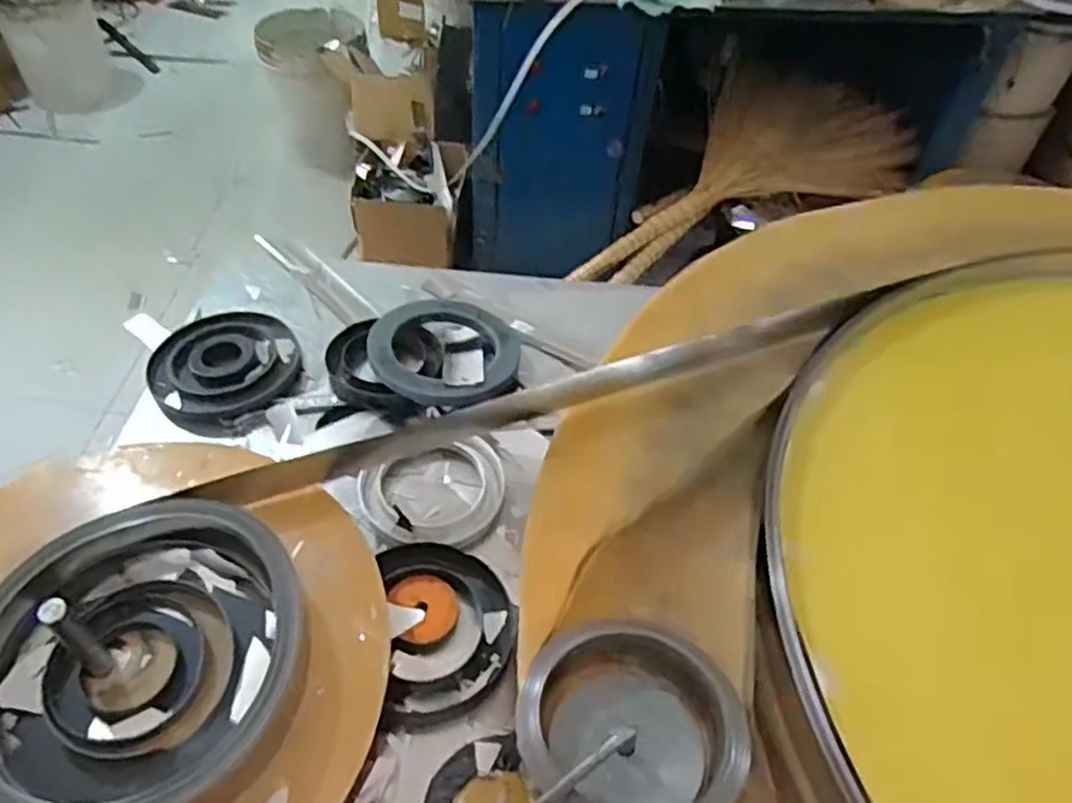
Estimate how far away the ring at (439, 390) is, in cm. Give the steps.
Edges: (367, 353), (521, 353)
Actual size ≈ 15.8 cm
Apparent size = 521 − 367 = 154 px
Focal length ≈ 760 px
Distance from the camera = focal length × actual size / apparent size = 760 × 15.8 / 154 = 78.0 cm
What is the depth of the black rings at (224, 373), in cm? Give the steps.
Edges: (145, 372), (304, 372)
Actual size ≈ 16.8 cm
Apparent size = 304 − 145 = 159 px
Distance from the camera = focal length × actual size / apparent size = 760 × 16.8 / 159 = 80.3 cm
